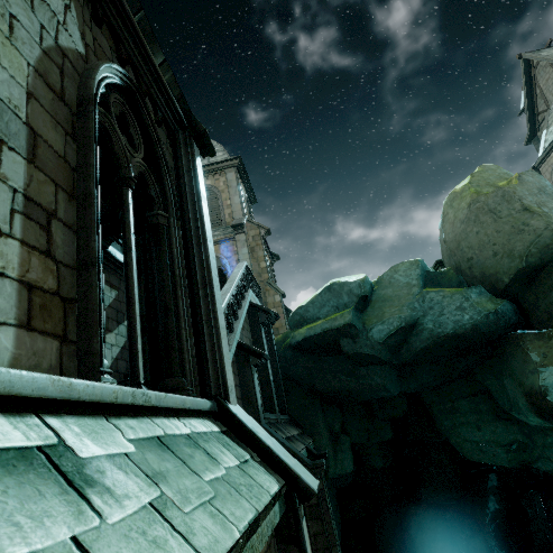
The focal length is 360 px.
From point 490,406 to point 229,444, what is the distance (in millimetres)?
14918

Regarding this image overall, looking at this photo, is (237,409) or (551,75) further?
(551,75)

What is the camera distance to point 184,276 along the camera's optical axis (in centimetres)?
535

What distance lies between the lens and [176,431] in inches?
134

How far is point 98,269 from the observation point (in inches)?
129

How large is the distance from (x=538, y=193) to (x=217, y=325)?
12.8m

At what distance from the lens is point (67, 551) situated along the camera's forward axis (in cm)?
138

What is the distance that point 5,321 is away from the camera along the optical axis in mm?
2274

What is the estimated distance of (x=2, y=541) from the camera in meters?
1.24

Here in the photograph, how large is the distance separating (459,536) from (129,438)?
27.1 meters

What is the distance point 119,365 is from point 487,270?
1222 centimetres

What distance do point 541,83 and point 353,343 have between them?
32072 millimetres

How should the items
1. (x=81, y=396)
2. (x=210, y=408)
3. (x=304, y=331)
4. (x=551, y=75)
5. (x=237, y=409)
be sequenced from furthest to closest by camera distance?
(x=551, y=75) > (x=304, y=331) > (x=237, y=409) > (x=210, y=408) > (x=81, y=396)

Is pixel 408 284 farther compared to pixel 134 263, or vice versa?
pixel 408 284

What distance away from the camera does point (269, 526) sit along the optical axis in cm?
343

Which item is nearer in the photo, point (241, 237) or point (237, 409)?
point (237, 409)

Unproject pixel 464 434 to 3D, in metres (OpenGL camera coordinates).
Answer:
(8.75, -7.36, -15.65)

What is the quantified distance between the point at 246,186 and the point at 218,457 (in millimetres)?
27414

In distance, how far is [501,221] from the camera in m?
11.8

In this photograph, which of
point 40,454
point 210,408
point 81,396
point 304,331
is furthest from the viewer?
point 304,331

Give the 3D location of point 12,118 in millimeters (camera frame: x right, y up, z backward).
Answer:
(-1933, 1153, -2874)

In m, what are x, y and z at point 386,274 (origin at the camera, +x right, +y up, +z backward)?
(4.73, 0.06, -15.07)

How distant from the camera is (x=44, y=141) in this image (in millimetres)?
3182
